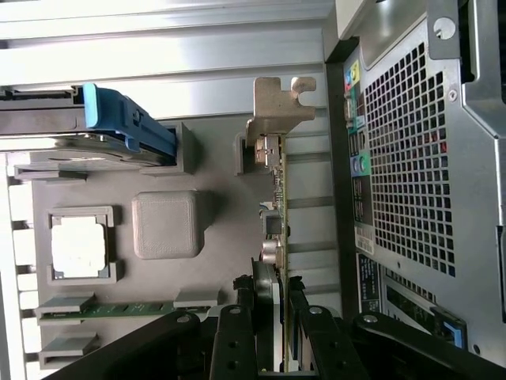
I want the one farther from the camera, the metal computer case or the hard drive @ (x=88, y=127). The metal computer case.
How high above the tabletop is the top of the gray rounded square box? 0.143 m.
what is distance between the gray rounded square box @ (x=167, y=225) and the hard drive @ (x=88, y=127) 0.048 m.
